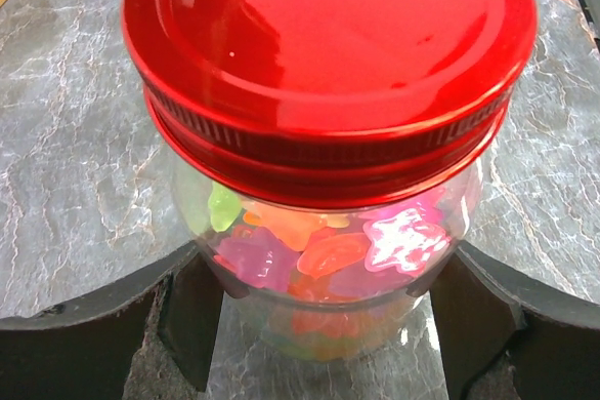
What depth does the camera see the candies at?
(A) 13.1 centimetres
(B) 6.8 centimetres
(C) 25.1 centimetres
B
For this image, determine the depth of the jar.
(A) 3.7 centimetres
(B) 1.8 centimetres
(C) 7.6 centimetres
C
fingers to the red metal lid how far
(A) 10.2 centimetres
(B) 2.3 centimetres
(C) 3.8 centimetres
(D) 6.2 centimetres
A
